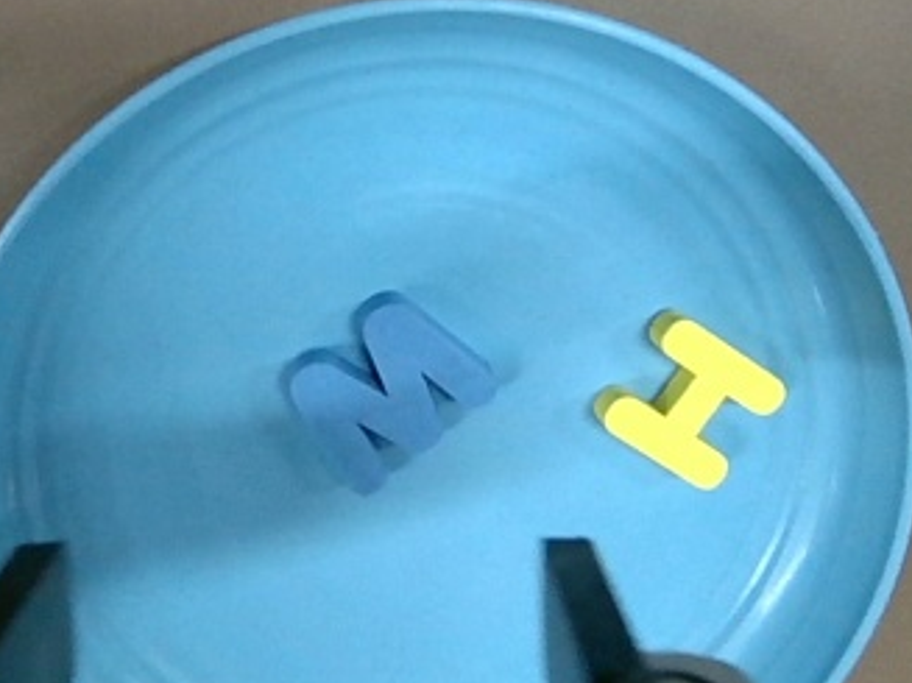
Q: Tell me how much farther the gripper must advance to line up with the blue plate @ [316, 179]. Use mm. Roughly is fine.
A: 61 mm
